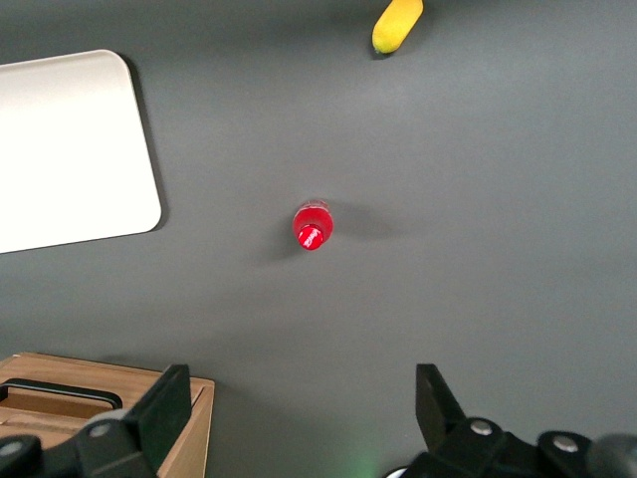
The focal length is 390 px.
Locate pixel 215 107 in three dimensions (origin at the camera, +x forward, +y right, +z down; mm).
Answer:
(559, -157, -194)

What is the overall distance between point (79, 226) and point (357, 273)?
1.445ft

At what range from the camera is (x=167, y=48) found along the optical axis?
1.778 ft

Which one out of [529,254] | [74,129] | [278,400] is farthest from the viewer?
[278,400]

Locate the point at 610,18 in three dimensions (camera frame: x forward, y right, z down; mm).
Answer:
(543, 410, -315)

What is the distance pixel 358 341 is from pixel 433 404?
1.777 ft

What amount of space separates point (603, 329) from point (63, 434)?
2.705 feet

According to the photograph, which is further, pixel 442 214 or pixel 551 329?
pixel 551 329

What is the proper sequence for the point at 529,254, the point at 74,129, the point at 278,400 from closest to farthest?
the point at 74,129 < the point at 529,254 < the point at 278,400

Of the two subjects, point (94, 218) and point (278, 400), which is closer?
point (94, 218)

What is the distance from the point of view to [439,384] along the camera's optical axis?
0.395 feet

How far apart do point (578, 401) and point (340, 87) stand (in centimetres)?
67.1

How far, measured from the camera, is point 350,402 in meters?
0.661

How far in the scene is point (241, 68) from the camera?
1.801 feet

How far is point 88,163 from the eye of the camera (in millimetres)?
570

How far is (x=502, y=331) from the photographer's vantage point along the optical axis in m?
0.639

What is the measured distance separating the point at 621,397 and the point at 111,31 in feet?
3.318

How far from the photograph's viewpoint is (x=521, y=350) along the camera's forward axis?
0.647 metres

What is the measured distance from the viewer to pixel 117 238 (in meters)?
0.597

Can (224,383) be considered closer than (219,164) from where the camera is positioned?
No

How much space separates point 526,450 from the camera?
0.094 metres

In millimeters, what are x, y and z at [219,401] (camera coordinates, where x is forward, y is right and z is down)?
(657, -178, 279)

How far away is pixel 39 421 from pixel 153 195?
1.098 ft
